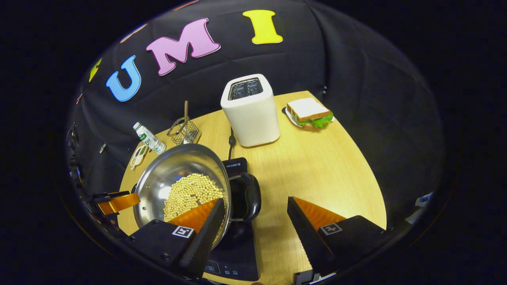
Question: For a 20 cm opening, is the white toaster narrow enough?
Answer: yes

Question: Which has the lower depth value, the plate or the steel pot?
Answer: steel pot

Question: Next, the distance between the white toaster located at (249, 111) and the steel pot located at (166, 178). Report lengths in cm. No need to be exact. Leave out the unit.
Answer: 28

